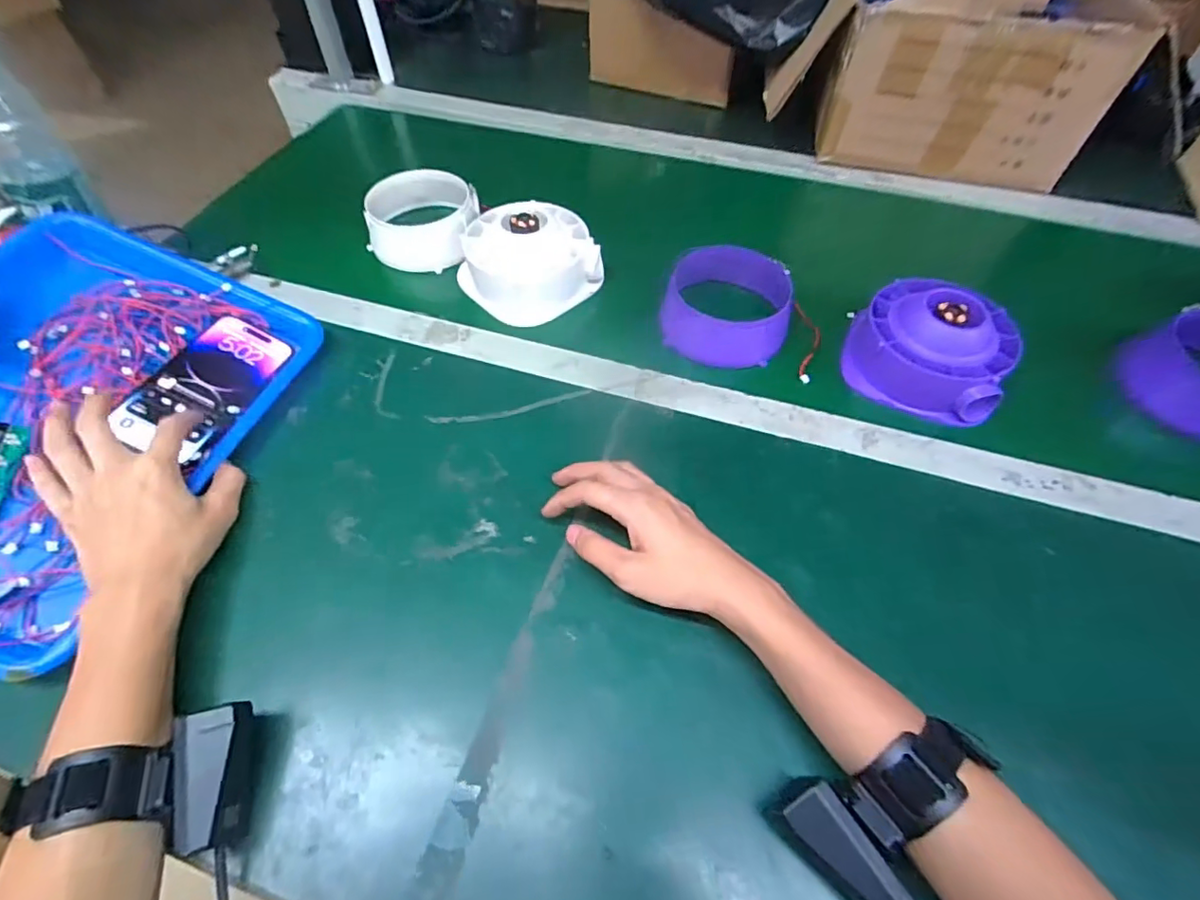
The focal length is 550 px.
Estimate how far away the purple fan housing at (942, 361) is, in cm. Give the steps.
Endpoints: (852, 318), (1010, 374)
Actual size ~ 15.4 cm
Apparent size = sqrt((1010 - 852)**2 + (374 - 318)**2) = 168 px
Depth = focal length * actual size / apparent size = 550 * 15.4 / 168 = 50.4 cm
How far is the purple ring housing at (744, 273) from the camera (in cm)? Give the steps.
Endpoints: (660, 307), (793, 307)
Actual size ~ 13.2 cm
Apparent size = 793 - 660 = 133 px
Depth = focal length * actual size / apparent size = 550 * 13.2 / 133 = 54.6 cm
